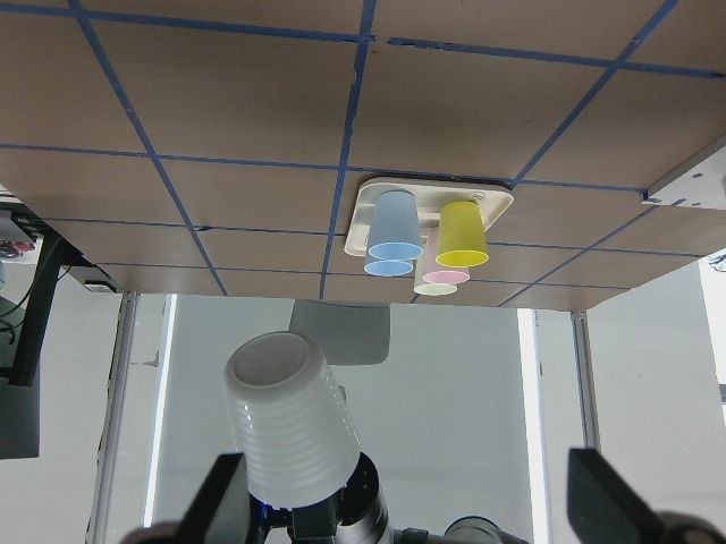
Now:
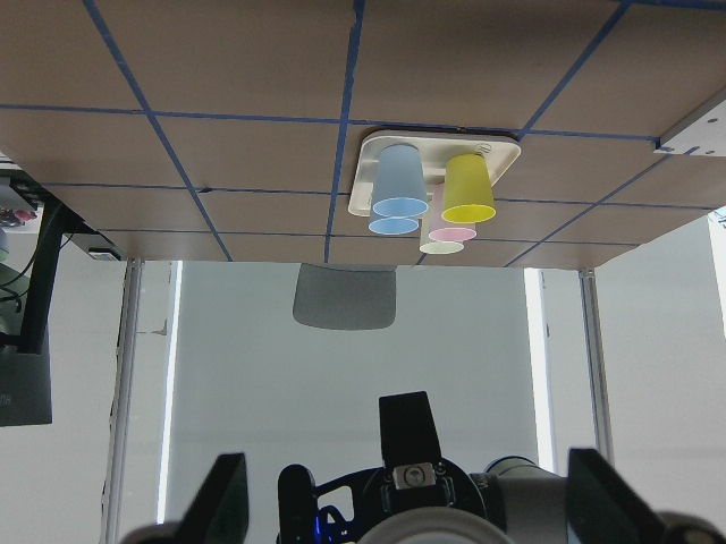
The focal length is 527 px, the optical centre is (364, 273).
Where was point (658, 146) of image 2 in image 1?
[646, 198]
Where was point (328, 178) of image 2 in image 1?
[325, 219]
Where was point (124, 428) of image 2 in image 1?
[111, 464]
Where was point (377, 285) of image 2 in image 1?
[371, 320]
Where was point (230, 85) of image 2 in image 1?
[233, 133]
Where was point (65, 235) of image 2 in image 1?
[62, 267]
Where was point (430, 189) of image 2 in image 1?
[425, 232]
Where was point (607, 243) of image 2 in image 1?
[598, 286]
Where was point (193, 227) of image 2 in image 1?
[190, 262]
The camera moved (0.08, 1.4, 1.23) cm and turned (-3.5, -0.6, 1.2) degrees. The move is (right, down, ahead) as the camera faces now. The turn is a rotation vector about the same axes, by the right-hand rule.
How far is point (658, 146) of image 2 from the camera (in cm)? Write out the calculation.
Same point in image 1: (646, 198)
Lens distortion: small
Without the rotation = (646, 198) rotated by (3.5, 0.6, -1.2) degrees = (654, 158)
Disparity in y = 158 - 146 = 12 px
Pixels from centre = 158 - 273 = -115 px
Depth = (focal length · move down - pixels from centre · move ahead) / disparity = (527 · 1.4 - (-115) · 1.23) / 12 = (737.8 - (-141.45)) / 12 = 879.25 / 12 = 73.3 cm
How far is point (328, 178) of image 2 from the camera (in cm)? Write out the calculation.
Same point in image 1: (325, 219)
Lens distortion: small
Without the rotation = (325, 219) rotated by (3.5, 0.6, -1.2) degrees = (329, 187)
Disparity in y = 187 - 178 = 9 px, too small to triangulate
Estimated depth ≈ 83.1 cm
